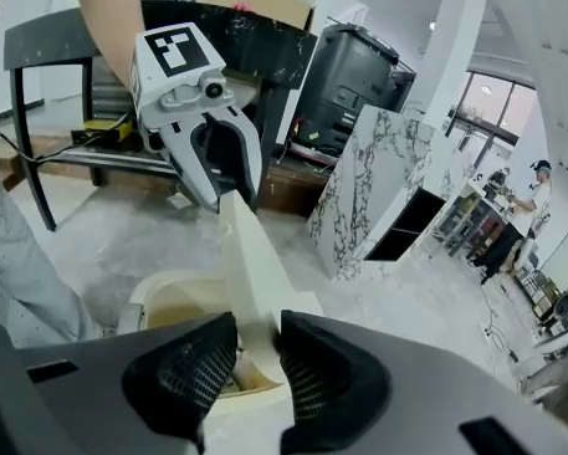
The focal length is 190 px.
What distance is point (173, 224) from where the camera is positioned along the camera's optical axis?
84.8 cm

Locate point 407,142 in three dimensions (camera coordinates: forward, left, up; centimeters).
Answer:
(62.7, -47.7, 31.7)

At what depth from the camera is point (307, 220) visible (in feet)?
4.19

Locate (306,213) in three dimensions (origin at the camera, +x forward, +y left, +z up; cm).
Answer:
(135.7, -16.2, 10.2)

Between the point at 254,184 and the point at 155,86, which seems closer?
the point at 155,86

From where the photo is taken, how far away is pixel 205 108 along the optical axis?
167mm

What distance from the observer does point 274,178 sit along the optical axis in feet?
3.68

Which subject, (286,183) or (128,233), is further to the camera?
(286,183)

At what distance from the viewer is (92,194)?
0.74 meters

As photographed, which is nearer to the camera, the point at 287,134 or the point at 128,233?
the point at 128,233

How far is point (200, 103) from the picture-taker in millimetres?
159

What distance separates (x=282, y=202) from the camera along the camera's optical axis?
4.107 ft

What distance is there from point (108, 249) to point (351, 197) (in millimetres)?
1143

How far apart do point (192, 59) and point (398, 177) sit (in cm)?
75.4

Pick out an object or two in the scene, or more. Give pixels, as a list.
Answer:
- lid [247, 261]

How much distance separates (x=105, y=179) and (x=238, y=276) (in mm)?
1313

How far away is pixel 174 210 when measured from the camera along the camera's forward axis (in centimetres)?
91.8

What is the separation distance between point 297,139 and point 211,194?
1.29m
